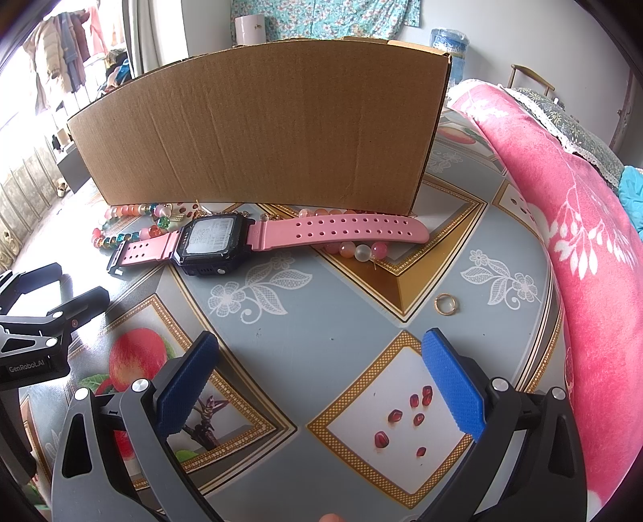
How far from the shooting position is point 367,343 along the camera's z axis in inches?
5.27

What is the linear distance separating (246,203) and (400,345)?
6.47 inches

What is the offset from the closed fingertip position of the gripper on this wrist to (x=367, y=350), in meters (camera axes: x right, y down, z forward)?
(0.025, 0.013, 0.002)

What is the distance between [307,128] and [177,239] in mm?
122

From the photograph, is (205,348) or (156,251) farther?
(156,251)

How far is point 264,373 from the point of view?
0.12m

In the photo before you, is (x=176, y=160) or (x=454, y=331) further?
(x=176, y=160)

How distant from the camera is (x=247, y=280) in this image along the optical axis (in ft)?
0.53

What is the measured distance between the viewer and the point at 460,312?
0.14 meters

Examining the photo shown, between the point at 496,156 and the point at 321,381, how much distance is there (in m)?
0.36

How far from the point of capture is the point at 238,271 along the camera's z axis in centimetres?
16.5

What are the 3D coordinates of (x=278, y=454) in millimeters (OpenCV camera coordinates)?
(-21, 98, 97)

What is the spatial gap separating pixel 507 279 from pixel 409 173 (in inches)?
4.48

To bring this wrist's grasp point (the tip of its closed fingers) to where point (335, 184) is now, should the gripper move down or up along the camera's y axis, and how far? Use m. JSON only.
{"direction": "up", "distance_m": 0.094}

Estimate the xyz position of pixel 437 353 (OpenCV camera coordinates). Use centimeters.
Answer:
(5.8, 4.5, 10.6)

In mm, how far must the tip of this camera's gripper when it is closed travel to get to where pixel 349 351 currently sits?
20

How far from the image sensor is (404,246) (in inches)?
6.87

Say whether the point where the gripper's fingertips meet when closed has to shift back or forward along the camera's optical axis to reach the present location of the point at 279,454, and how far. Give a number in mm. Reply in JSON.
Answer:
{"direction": "back", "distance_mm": 33}

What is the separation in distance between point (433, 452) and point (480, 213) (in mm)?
203

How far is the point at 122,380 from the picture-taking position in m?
0.11

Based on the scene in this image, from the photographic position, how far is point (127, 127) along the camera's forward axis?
134 millimetres

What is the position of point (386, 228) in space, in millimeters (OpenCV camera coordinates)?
(46, -24, 167)

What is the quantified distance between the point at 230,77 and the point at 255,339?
0.16 m

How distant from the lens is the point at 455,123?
333 mm

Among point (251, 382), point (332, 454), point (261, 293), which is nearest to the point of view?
point (332, 454)

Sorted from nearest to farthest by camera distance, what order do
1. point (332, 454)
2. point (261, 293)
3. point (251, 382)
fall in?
point (332, 454), point (251, 382), point (261, 293)

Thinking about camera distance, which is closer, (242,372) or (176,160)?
(242,372)
